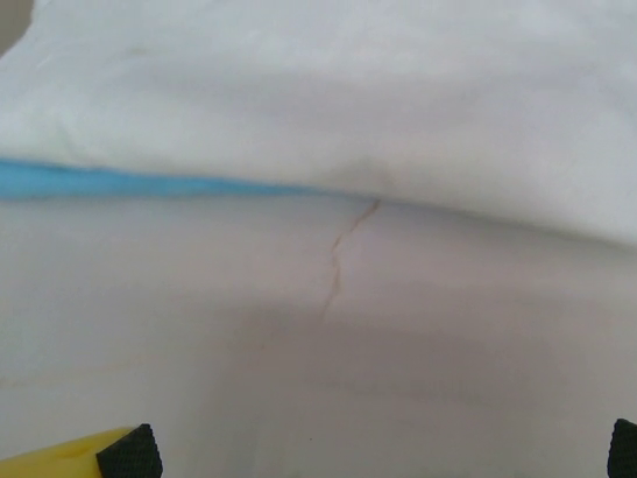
Prompt: I need to center on the white t-shirt near (408, 105). Shift left or right?
Response: Right, that's it.

Prompt: How much reach is still needed along the approach axis to get level with the white t-shirt near (408, 105)?
Response: Roughly 10.3 cm.

Prompt: Vertically, in the gripper's view, how far is the white t-shirt near (408, 105) from the jaws' center line?
Response: You need 5.7 cm up.

